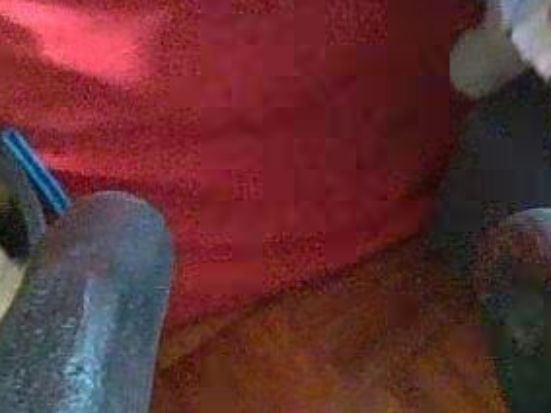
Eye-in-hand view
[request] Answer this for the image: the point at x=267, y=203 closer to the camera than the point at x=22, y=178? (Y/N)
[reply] N
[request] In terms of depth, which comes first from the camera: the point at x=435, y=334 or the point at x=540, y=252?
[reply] the point at x=540, y=252
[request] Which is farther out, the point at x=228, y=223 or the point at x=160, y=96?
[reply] the point at x=228, y=223
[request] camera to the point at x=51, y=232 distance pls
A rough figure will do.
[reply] ~94 millimetres
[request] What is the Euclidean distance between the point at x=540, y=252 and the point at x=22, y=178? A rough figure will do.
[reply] ~391 millimetres
